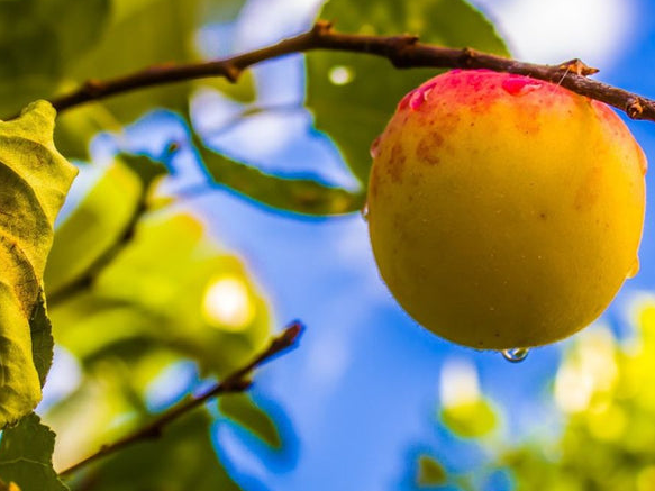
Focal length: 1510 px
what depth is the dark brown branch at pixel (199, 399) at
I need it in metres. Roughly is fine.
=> 0.31
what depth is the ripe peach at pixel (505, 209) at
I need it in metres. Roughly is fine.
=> 0.27
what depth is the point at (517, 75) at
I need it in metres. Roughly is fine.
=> 0.28
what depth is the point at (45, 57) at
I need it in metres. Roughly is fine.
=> 0.39
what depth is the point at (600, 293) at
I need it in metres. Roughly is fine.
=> 0.28
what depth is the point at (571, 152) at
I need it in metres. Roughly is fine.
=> 0.27
